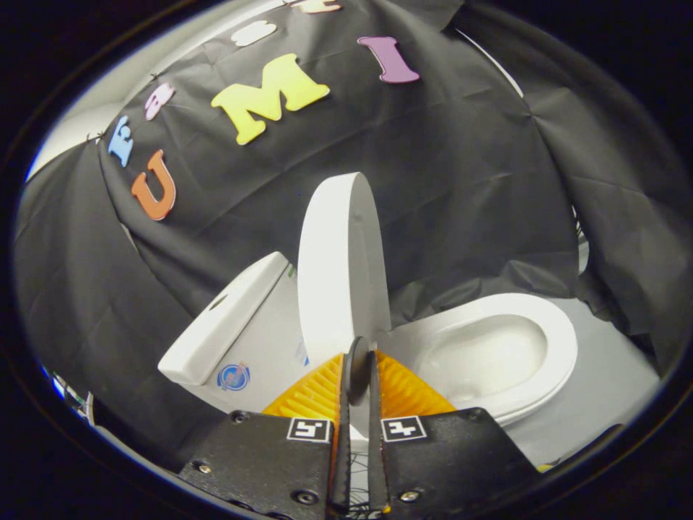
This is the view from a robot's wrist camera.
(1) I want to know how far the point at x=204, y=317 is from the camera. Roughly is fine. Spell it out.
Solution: Thirty-three centimetres
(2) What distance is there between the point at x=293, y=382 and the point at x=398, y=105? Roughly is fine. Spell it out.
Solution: One hundred two centimetres
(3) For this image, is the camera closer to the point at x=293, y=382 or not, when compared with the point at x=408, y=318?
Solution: Yes
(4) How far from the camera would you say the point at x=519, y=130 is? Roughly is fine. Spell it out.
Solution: Fifty-nine centimetres
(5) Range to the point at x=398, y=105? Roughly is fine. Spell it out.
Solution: Sixty-eight centimetres
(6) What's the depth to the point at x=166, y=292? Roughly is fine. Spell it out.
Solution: One hundred eighteen centimetres
